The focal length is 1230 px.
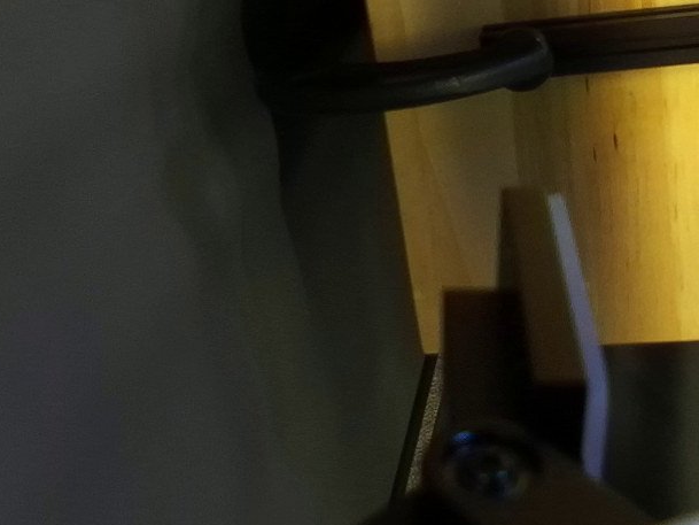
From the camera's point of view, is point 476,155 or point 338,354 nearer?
point 476,155

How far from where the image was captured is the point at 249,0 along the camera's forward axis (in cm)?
62.4

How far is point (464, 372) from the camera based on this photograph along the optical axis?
4.76 inches

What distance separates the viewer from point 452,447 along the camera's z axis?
0.10 metres

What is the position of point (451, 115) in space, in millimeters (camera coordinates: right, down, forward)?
(45, -65, 532)

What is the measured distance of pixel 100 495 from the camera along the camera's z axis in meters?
0.47

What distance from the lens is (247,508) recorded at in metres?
0.59

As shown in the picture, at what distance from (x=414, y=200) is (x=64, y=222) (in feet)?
0.55

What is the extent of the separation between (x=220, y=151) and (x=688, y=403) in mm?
254

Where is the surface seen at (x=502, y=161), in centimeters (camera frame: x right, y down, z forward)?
(6.8, -4.5, 53.7)

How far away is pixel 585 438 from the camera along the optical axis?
0.359 ft

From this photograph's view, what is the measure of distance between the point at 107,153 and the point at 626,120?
0.22 metres

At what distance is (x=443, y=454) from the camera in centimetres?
10.4

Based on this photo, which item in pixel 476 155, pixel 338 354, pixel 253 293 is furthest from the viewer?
pixel 338 354

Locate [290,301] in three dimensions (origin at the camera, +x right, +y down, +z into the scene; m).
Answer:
(-0.031, 0.021, 0.658)

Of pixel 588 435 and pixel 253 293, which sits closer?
pixel 588 435

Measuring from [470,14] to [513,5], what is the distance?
1.9 cm

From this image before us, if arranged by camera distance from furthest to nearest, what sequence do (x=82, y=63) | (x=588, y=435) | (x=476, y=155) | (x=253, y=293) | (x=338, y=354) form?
(x=338, y=354) → (x=253, y=293) → (x=476, y=155) → (x=82, y=63) → (x=588, y=435)

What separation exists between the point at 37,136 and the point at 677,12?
0.26 m

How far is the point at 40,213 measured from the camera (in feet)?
1.46

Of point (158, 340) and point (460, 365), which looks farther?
point (158, 340)

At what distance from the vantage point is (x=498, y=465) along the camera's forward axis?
0.10 meters
